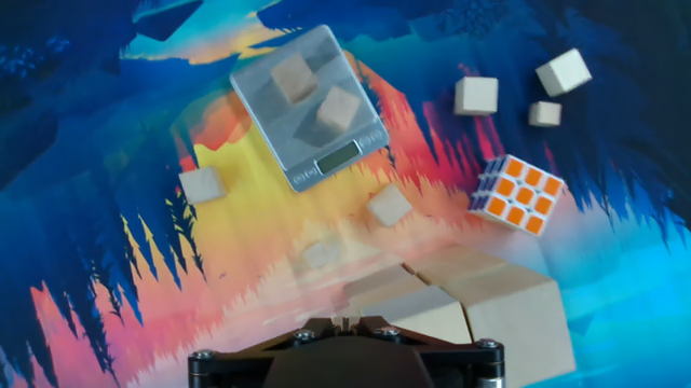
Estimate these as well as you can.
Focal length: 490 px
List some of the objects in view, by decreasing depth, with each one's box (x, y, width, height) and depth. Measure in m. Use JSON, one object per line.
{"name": "small wooden cube", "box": [529, 101, 32, 26], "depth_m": 0.470}
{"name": "small wooden cube", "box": [302, 241, 38, 28], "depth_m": 0.466}
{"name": "silver digital kitchen scale", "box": [231, 26, 158, 166], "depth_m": 0.460}
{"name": "small wooden cube", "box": [536, 48, 56, 49], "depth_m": 0.460}
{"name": "small wooden cube", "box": [455, 77, 43, 38], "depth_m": 0.454}
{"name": "small wooden cube", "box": [367, 183, 45, 44], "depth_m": 0.453}
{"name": "small wooden cube", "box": [179, 166, 48, 39], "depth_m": 0.435}
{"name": "orange white puzzle cube", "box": [470, 155, 95, 81], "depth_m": 0.433}
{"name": "small wooden cube", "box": [316, 86, 45, 45], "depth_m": 0.428}
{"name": "small wooden cube", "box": [271, 53, 46, 50], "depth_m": 0.422}
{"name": "large wooden block", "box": [406, 246, 103, 40], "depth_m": 0.414}
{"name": "large wooden block", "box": [360, 286, 112, 58], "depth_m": 0.307}
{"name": "large wooden block", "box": [443, 265, 132, 123], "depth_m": 0.307}

